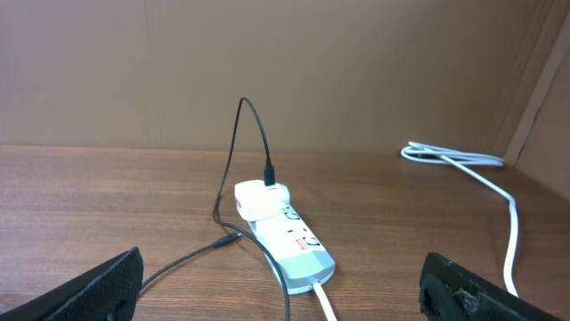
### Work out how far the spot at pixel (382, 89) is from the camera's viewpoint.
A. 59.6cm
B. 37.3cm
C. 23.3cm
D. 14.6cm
A

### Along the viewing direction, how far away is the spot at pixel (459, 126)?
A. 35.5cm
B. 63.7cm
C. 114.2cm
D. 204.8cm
B

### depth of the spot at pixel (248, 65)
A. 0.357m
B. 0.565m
B

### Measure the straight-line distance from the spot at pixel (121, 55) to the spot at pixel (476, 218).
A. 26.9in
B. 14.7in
A

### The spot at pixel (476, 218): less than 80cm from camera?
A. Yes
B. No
A

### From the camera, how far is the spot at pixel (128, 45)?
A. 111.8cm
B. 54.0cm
B

